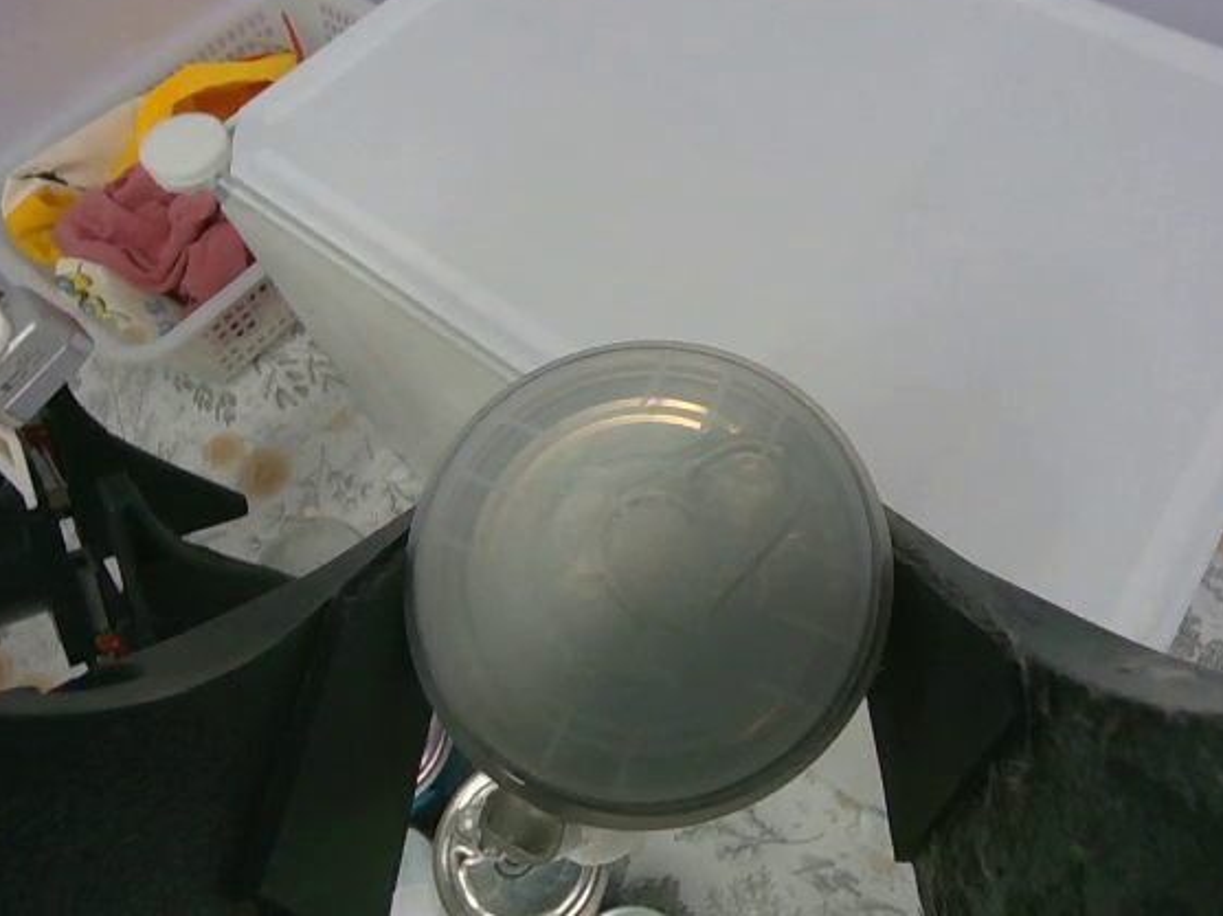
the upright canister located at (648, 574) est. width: 62 millimeters
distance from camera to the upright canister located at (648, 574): 108 millimeters
